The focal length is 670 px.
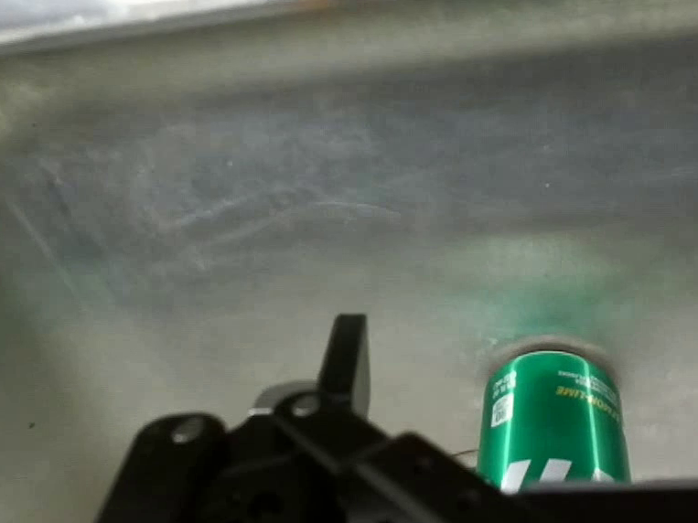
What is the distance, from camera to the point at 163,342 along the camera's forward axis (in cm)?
29.2

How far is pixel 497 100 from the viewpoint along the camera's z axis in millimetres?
206

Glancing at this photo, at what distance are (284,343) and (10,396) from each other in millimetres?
103

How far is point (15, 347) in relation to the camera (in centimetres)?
27.1

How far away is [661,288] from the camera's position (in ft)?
0.75

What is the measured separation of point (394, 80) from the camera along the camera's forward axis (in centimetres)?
21.0

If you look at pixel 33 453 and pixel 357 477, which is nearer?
pixel 357 477

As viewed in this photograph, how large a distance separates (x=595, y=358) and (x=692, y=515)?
0.562 ft

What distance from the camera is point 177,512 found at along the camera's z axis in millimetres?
93

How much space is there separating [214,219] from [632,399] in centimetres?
17.6

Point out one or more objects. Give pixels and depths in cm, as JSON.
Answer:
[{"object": "can", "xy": [552, 420], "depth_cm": 21.4}, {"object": "basin wall", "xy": [416, 150], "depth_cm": 22.1}]

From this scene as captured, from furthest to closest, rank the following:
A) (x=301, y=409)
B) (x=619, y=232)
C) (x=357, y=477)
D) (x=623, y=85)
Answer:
(x=619, y=232), (x=623, y=85), (x=301, y=409), (x=357, y=477)

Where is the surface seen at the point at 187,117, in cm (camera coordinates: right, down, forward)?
(-5.4, -4.9, 23.4)

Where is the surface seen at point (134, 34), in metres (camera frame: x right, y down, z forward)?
(-0.065, -0.070, 0.214)

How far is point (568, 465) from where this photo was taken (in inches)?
7.76

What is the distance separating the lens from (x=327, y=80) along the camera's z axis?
21.6 centimetres

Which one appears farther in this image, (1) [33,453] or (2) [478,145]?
(1) [33,453]

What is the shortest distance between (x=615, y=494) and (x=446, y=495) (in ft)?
0.09
